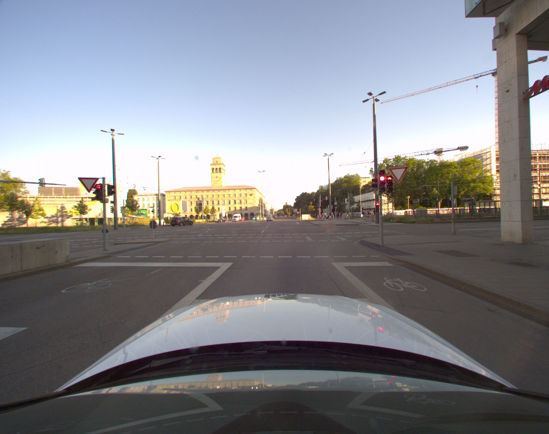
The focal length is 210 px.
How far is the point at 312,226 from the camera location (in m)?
24.8

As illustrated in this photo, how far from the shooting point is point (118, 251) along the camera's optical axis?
9.50m

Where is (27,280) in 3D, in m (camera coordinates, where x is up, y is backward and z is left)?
(-1.57, -5.04, 6.17)

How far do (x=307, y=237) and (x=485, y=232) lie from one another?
12.0 m

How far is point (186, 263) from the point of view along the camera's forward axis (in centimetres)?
678

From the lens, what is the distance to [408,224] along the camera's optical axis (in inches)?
847

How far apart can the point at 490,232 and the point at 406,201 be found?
231ft

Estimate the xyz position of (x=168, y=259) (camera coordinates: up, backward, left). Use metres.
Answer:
(-1.56, -7.44, 3.98)

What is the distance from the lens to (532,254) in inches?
274

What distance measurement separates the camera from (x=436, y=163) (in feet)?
227

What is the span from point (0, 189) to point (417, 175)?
14608 cm

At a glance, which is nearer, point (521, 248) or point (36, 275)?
point (36, 275)

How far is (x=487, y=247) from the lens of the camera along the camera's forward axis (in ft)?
27.8

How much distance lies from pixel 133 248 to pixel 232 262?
662 centimetres

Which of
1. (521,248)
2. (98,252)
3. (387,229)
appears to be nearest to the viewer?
(521,248)

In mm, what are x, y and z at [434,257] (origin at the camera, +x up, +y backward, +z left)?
(-1391, -6902, -5255)

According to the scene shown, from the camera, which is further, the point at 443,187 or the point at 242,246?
the point at 443,187

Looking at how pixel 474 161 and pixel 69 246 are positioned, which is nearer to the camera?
pixel 69 246

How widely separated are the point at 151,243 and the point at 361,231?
15002 mm

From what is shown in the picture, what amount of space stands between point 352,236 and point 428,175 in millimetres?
75347

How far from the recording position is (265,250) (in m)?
9.05

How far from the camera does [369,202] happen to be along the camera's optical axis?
232 feet

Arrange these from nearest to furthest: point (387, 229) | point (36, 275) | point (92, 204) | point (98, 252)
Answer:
1. point (36, 275)
2. point (98, 252)
3. point (387, 229)
4. point (92, 204)
